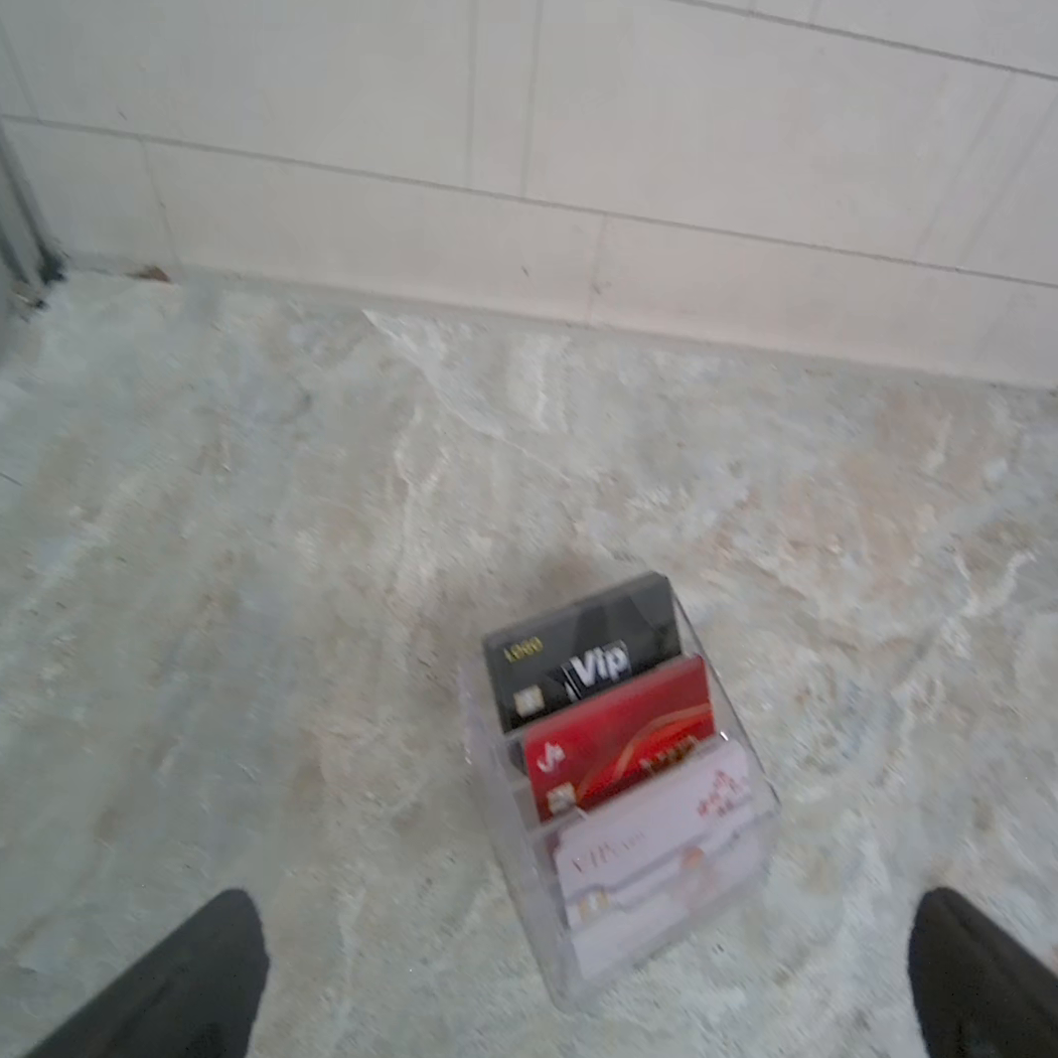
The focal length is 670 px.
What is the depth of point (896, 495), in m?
0.464
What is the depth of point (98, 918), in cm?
25.4
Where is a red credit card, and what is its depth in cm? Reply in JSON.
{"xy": [613, 739], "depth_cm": 27.4}
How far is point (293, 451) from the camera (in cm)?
40.1
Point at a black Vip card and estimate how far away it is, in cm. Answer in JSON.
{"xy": [573, 651], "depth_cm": 28.1}
